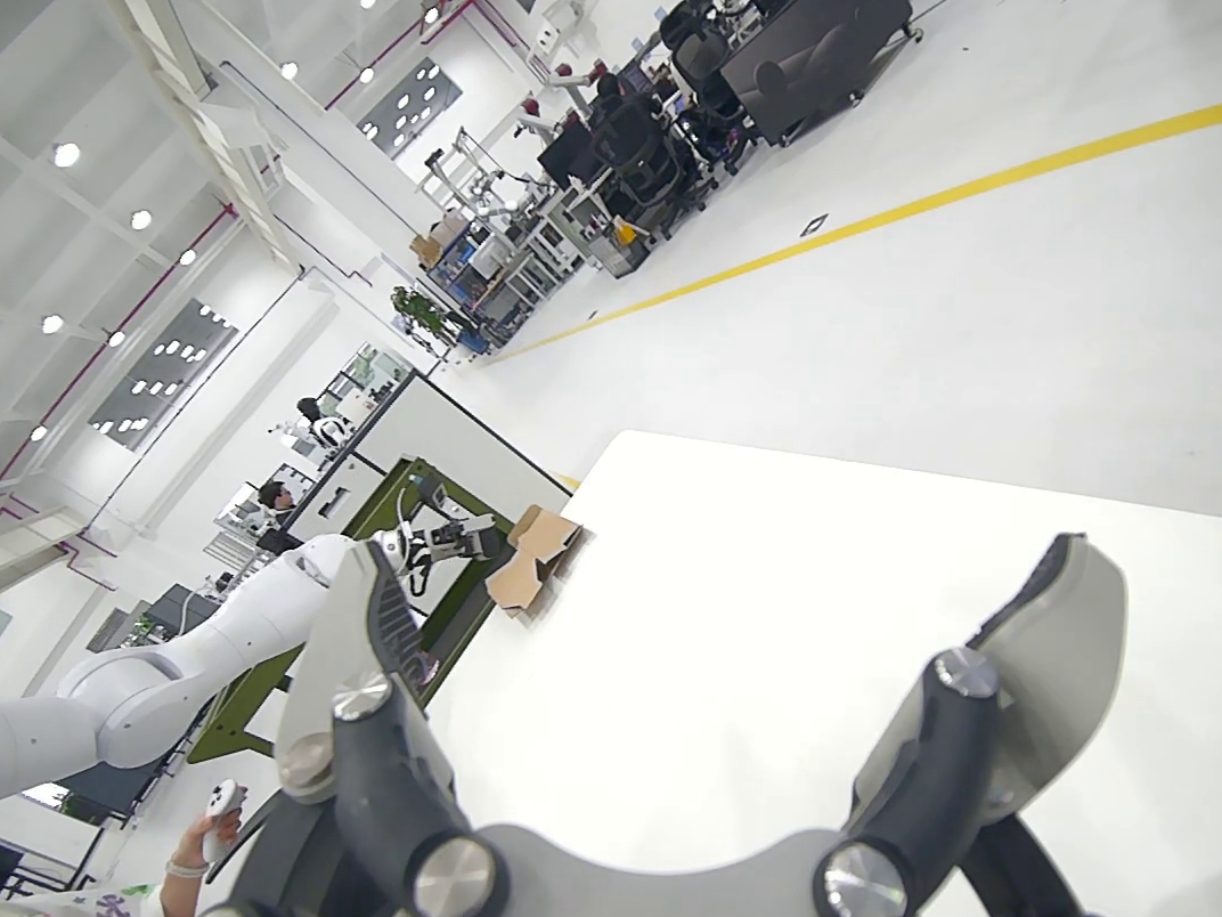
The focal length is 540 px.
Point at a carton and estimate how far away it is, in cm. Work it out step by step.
Location: (535, 558)
Endpoints: (497, 606), (554, 514)
Size in pixels = sqrt((554 - 497)^2 + (606 - 514)^2) = 108 px
Real size: about 14.8 cm
Depth = focal length * real size / size in pixels = 540 * 14.8 / 108 = 74.0 cm
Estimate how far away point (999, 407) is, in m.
1.19
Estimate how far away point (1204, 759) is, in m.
0.21
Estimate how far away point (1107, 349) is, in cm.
108.7
